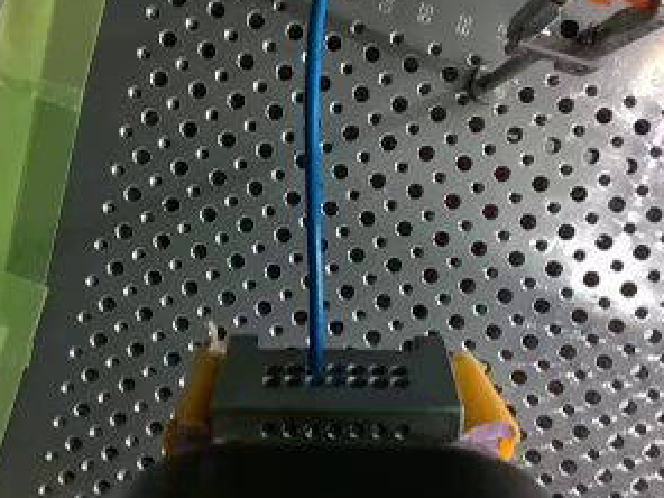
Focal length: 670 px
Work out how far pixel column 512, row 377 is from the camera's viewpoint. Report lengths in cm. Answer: about 36.3cm
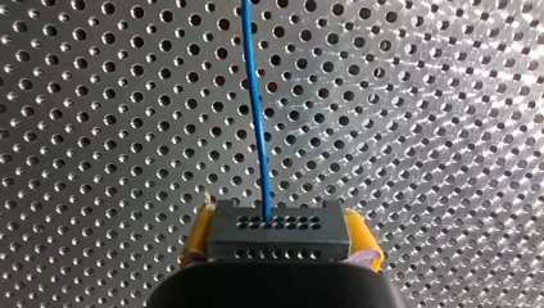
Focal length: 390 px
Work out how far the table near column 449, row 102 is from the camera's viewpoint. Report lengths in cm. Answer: about 30.9cm
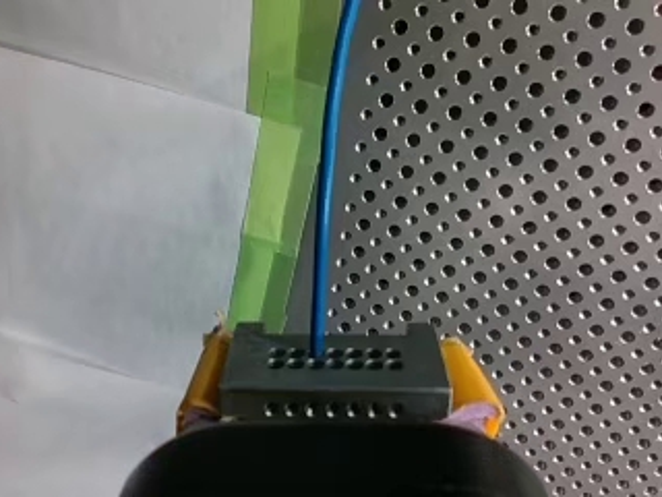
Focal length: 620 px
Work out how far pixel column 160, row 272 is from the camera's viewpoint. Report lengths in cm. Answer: about 45.3cm
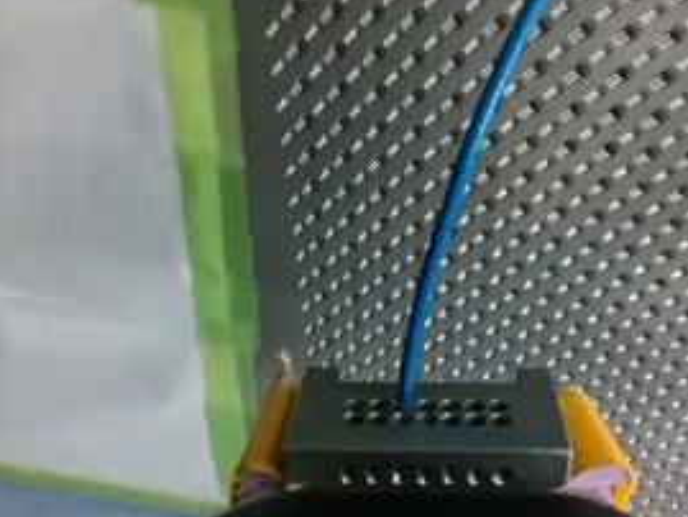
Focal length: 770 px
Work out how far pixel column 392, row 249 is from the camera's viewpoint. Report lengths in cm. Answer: about 45.7cm
